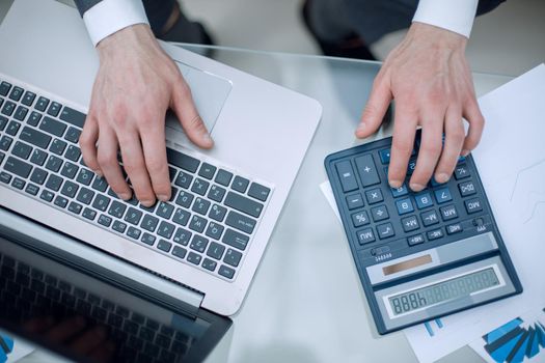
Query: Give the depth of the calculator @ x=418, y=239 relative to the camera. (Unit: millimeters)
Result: ~865mm
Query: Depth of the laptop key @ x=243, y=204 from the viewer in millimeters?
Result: ~863mm
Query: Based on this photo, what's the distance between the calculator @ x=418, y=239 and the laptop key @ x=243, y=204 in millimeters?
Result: ~189mm
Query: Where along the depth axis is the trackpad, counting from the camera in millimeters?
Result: ~902mm
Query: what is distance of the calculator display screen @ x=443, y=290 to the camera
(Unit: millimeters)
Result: ~863mm
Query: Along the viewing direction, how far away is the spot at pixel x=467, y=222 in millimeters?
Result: ~867mm
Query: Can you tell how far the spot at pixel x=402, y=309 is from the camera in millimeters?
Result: ~864mm
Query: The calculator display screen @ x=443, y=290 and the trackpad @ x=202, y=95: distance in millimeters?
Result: ~334mm
